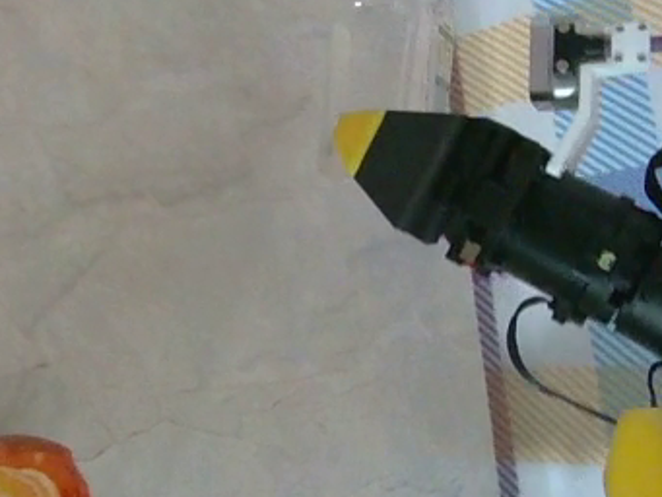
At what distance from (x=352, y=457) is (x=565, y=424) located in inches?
12.01

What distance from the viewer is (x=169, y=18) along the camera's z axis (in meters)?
0.449

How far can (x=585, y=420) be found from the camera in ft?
2.509

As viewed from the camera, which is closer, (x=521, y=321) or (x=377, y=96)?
(x=377, y=96)

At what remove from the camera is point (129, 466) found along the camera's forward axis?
38.5cm

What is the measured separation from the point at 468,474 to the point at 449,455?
0.037 meters

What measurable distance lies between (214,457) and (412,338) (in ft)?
0.806

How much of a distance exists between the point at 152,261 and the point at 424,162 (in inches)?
6.32

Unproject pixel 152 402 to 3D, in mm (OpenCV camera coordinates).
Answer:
(-95, 81, 404)

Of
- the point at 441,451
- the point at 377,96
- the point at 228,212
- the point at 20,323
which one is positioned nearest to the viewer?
the point at 20,323

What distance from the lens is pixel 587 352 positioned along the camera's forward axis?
765 millimetres

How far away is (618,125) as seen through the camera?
29.67 inches

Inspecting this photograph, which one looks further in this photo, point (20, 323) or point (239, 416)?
point (239, 416)

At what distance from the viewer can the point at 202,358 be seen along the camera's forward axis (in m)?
0.439

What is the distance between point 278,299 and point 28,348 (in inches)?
7.54

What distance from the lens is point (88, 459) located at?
1.198 feet

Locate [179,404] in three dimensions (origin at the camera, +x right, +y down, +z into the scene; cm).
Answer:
(-8.3, 8.5, 42.0)

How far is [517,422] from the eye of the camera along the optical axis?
801 mm

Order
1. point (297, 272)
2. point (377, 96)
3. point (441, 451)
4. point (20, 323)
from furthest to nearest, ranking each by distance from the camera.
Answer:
point (441, 451) > point (297, 272) > point (377, 96) > point (20, 323)

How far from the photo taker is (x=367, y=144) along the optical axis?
365 millimetres

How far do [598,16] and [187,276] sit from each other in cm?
53.0

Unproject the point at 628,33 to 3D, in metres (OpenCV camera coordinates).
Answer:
(0.129, -0.094, 0.345)

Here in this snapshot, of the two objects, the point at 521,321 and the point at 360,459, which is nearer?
the point at 360,459
